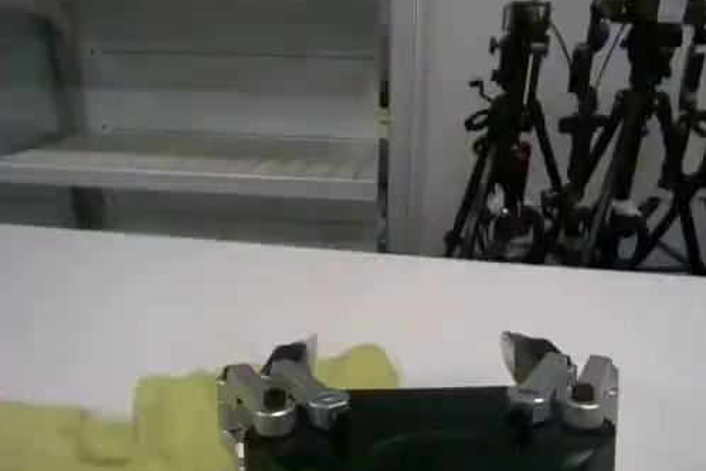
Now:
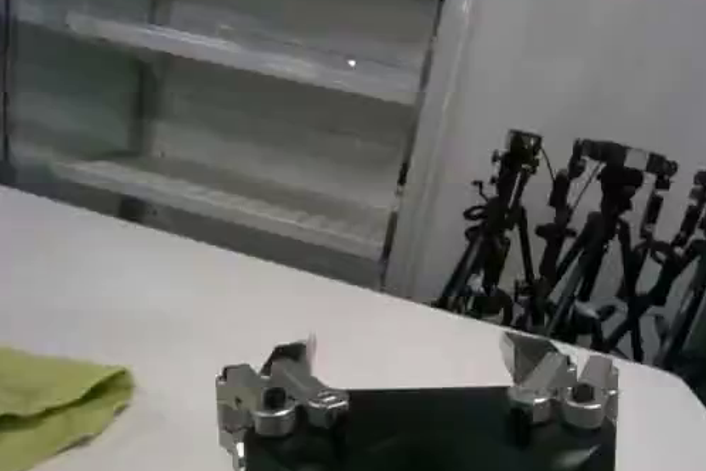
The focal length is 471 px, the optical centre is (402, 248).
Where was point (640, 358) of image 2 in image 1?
[696, 252]
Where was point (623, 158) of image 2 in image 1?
[655, 11]
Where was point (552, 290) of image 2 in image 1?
[583, 193]
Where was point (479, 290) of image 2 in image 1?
[502, 211]
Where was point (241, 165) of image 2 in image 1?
[196, 120]
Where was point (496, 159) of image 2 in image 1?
[495, 47]
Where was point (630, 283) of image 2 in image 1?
[675, 166]
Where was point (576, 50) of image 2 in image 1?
out of view
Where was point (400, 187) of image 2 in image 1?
[384, 111]
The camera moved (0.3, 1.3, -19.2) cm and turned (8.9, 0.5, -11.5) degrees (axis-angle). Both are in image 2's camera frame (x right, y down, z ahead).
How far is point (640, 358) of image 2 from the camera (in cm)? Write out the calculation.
In image 1: (696, 252)
Lens distortion: small
With the camera's turn undone = (696, 252) rotated by (-8.9, -0.5, 11.5) degrees = (683, 385)
Parallax in x = 683 - 640 = 43 px
Pixels from centre = 683 - 402 = 281 px
Depth = (focal length × move right - pixels from centre × move ahead) / parallax = (471 × 0.3 - 281 × (-19.2)) / 43 = (141.3 - (-5395.2)) / 43 = 5536.5 / 43 = 128.8 cm
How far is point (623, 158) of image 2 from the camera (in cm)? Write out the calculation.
In image 1: (655, 11)
Lens distortion: small
With the camera's turn undone = (655, 11) rotated by (-8.9, -0.5, 11.5) degrees = (669, 147)
Parallax in x = 669 - 623 = 46 px
Pixels from centre = 669 - 402 = 267 px
Depth = (focal length × move right - pixels from centre × move ahead) / parallax = (471 × 0.3 - 267 × (-19.2)) / 46 = (141.3 - (-5126.4)) / 46 = 5267.7 / 46 = 114.5 cm
